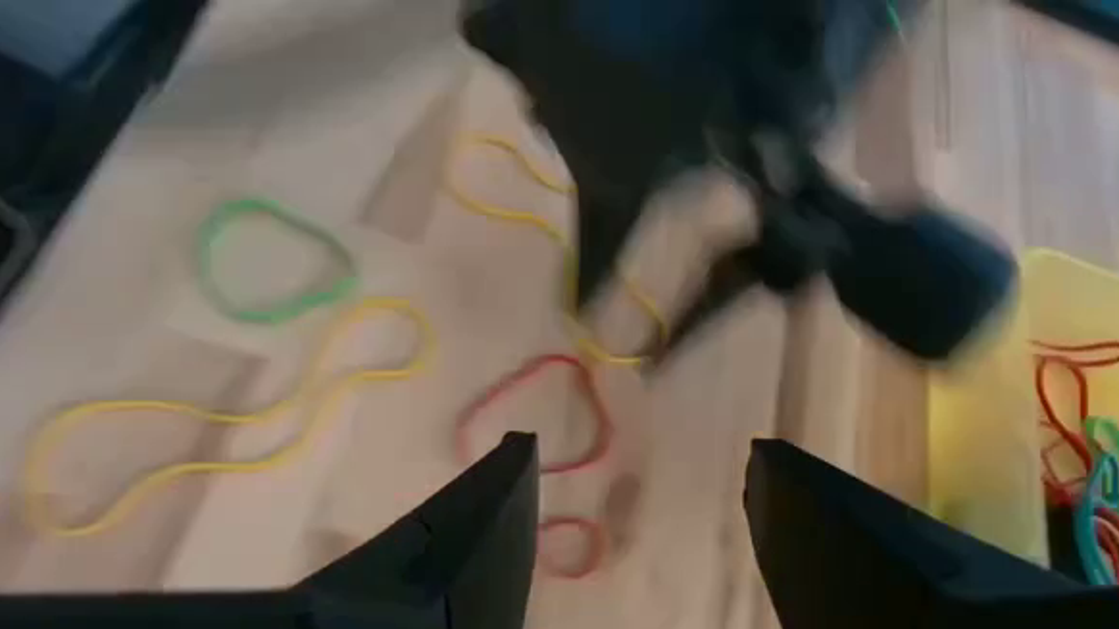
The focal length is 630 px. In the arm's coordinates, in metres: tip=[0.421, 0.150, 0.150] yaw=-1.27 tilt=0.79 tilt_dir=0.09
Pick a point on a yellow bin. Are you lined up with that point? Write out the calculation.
Yellow bin: pixel (1085, 306)
Spot straight below the gripper: (537, 545)
Gap right in the image ≈ 0.267 m
Gap up in the image ≈ 0.115 m
Image right, in the arm's axes = (cos(yaw), sin(yaw)) = (cos(-1.27), sin(-1.27)) = (0.296, -0.955)
Image up, in the arm's axes = (-sin(yaw), cos(yaw)) = (0.955, 0.296)
Move = gap right × image right + gap up × image up = 0.267 × (0.296, -0.955) + 0.115 × (0.955, 0.296) = (0.189, -0.221) m
New position = tip + move = (0.421, 0.150) + (0.189, -0.221) = (0.610, -0.071) m
Distance to move = √(0.189² + (-0.221)²) = 0.291 m
Lined up (within 0.02 m)? 0.291 ≥ 0.02, so no
